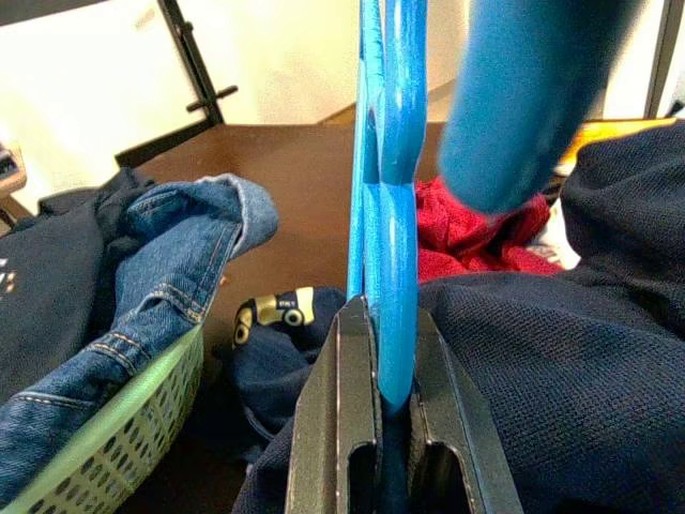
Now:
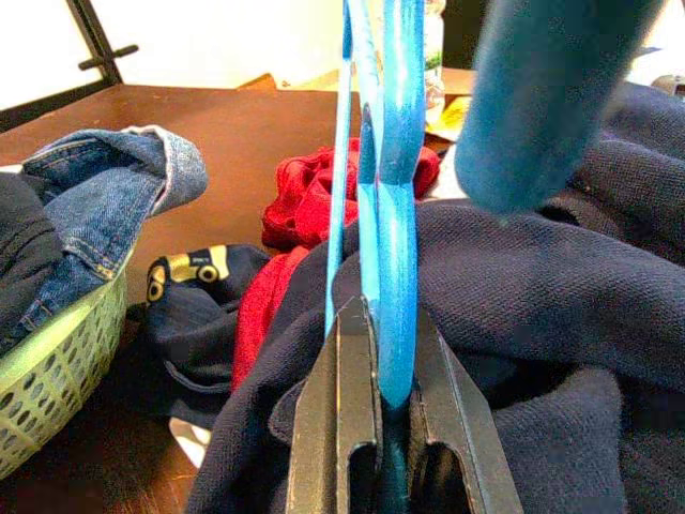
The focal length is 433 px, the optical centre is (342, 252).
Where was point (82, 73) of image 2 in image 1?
[189, 114]
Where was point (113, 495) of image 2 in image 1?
out of view
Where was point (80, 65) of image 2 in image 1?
[188, 108]
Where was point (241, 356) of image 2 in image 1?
hidden
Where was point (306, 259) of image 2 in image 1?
hidden
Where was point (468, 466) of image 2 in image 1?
on the gripper
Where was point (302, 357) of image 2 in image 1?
hidden
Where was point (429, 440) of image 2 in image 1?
on the gripper
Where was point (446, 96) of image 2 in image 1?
hidden
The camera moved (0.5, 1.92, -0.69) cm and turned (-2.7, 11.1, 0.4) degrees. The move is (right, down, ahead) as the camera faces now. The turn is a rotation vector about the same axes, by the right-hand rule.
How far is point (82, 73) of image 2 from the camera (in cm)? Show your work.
Match in image 1: (189, 114)
Lens distortion: small
Corrected for the turn = (189, 114) rotated by (2.7, -11.1, -0.4) degrees = (81, 78)
Shift in y = 78 - 73 = 5 px, too small to triangulate
Depth: about 86.8 cm
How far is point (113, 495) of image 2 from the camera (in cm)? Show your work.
Match in image 1: out of view, so can't triangulate
Depth: about 19.3 cm
